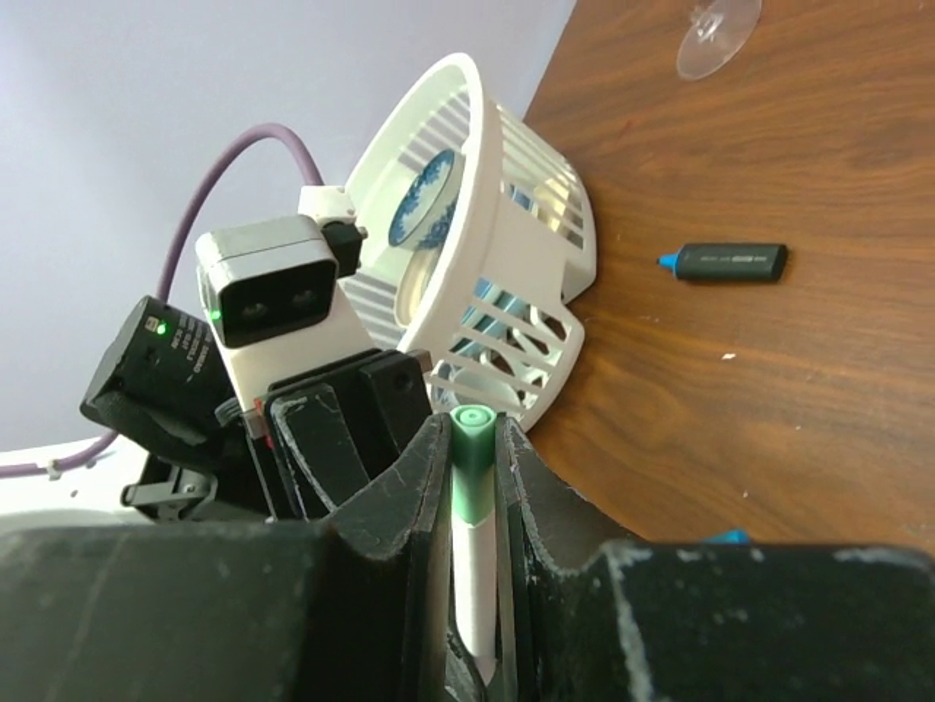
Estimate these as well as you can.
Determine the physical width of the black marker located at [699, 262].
23 mm.
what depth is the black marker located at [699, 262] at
389 mm.
